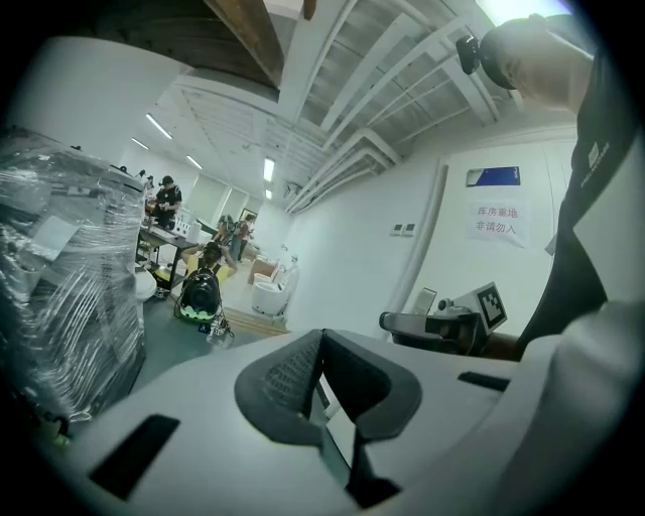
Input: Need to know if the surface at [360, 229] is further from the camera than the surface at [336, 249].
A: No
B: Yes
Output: A: No
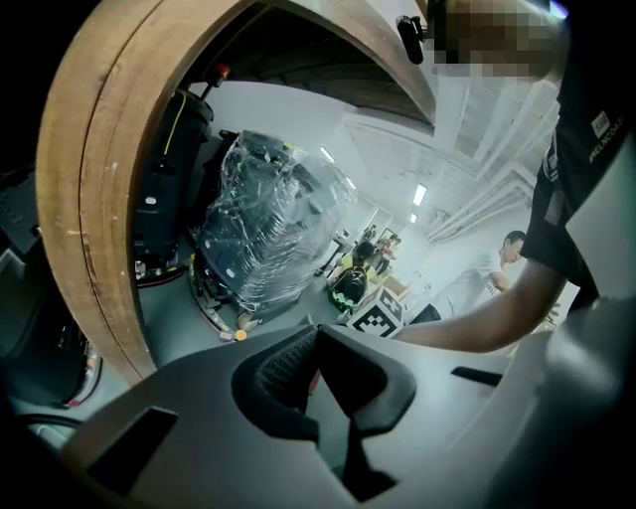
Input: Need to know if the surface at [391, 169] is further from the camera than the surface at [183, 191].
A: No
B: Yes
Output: B: Yes
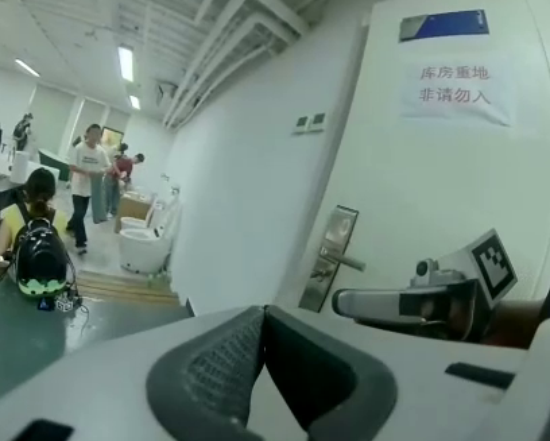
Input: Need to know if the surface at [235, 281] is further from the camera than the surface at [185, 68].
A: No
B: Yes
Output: A: No
